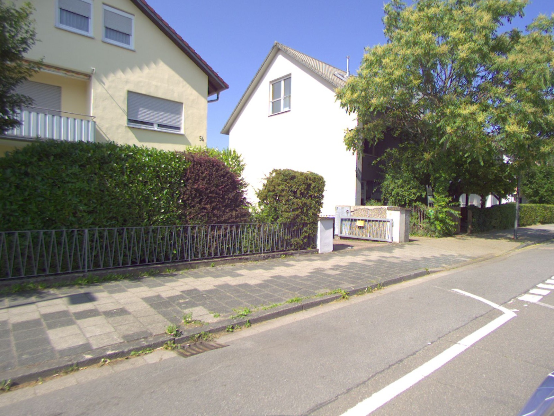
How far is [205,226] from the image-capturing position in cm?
773

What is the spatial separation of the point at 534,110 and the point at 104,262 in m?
13.4

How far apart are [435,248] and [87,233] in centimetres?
1019

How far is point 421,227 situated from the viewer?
606 inches

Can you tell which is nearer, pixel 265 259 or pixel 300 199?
pixel 265 259

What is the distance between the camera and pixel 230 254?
8055 mm

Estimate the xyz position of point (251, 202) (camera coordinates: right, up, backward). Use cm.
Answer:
(-68, 15, -904)

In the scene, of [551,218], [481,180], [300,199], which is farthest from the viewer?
[551,218]

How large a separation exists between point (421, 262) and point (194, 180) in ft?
19.4

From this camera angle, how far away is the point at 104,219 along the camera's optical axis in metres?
6.42

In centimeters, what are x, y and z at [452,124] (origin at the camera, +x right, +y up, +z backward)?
(636, 292, -1233)

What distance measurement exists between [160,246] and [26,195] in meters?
2.42

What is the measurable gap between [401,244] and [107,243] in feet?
30.2

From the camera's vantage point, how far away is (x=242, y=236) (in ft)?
27.9

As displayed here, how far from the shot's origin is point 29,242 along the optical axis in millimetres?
5905

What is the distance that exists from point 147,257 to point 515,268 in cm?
850

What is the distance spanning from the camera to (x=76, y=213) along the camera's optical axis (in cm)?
622

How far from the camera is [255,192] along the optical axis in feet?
31.6

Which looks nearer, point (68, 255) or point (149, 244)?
point (68, 255)

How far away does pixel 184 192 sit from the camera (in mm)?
7539

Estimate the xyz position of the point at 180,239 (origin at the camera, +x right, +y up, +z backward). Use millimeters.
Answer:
(-2033, -633, -7321)

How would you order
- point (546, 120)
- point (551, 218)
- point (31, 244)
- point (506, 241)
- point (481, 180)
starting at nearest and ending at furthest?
1. point (31, 244)
2. point (546, 120)
3. point (506, 241)
4. point (481, 180)
5. point (551, 218)

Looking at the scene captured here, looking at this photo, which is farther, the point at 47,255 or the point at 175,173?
the point at 175,173
